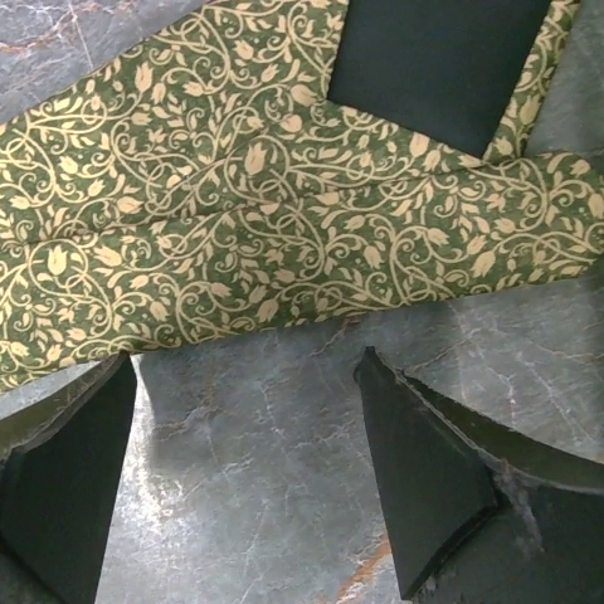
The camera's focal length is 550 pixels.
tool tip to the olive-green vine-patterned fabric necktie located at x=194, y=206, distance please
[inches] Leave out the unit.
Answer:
1.8
